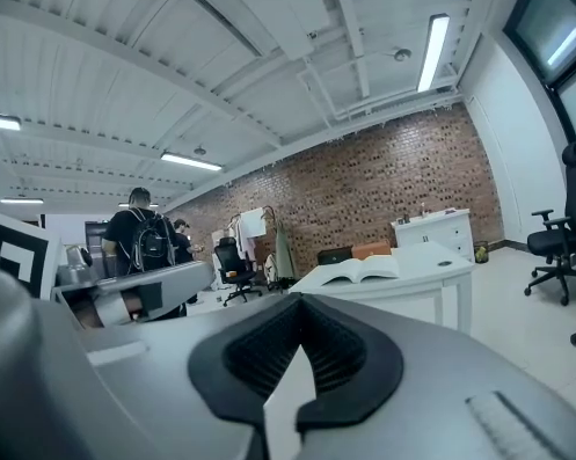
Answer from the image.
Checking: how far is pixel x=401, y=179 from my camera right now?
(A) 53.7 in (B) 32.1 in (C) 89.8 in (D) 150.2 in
C
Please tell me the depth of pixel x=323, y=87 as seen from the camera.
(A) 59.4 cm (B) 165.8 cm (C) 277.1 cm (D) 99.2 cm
B
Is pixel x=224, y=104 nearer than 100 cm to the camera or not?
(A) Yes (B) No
B
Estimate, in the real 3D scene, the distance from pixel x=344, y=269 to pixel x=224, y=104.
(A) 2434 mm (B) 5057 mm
A
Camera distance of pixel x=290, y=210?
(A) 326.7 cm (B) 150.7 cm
A
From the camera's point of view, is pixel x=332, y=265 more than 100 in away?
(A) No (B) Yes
A
